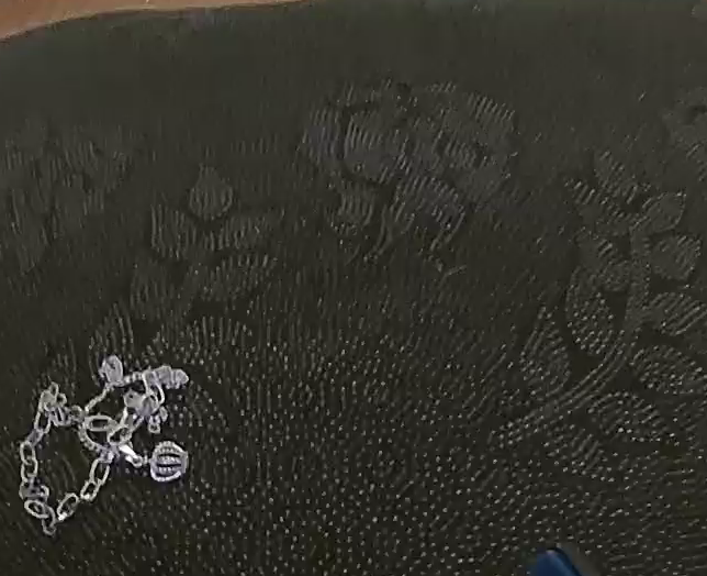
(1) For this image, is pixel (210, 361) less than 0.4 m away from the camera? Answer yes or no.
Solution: Yes
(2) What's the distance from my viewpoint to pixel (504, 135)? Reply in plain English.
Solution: The estimated depth of pixel (504, 135) from the camera is 0.277 m.
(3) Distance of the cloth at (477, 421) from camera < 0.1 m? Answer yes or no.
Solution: No
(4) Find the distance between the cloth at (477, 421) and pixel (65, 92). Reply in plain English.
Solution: distance from the cloth at (477, 421) to pixel (65, 92) is roughly 0.260 m
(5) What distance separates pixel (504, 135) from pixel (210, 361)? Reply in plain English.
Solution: distance from pixel (504, 135) to pixel (210, 361) is roughly 0.155 m
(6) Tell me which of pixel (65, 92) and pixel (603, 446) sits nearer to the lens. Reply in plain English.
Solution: Between pixel (65, 92) and pixel (603, 446), the lens is nearest to pixel (603, 446).
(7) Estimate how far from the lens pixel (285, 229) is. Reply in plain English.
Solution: The distance between the lens and pixel (285, 229) is 0.250 m.
